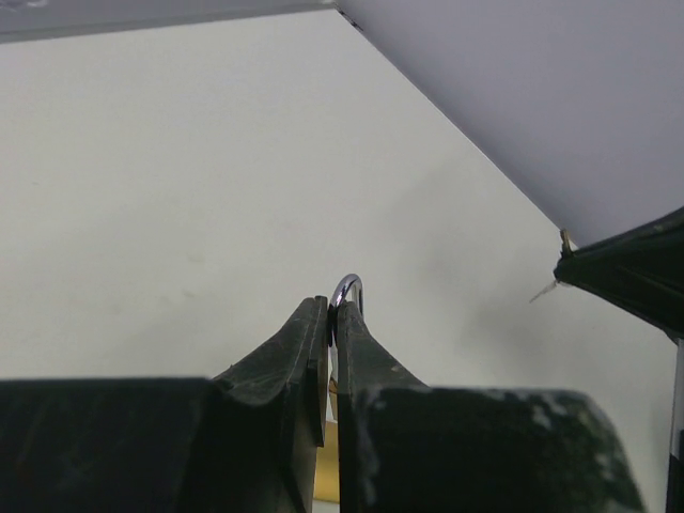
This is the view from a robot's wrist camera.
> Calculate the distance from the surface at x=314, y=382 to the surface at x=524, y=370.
38.5 cm
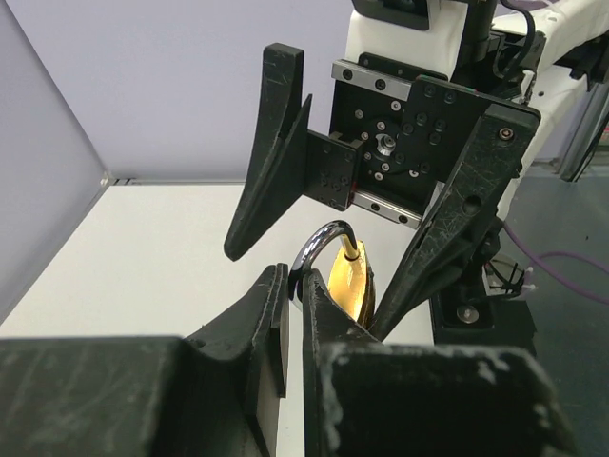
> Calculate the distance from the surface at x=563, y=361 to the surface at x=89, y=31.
93.1 cm
